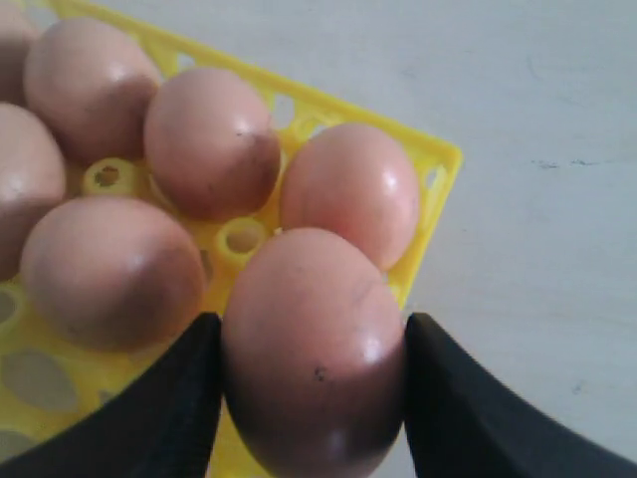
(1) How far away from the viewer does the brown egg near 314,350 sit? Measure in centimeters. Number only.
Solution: 8.8
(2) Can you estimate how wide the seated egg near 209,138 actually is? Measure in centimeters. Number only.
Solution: 3.9
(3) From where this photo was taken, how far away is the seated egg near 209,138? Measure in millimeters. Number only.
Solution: 136
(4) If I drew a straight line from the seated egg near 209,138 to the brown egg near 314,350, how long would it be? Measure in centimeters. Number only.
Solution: 7.2
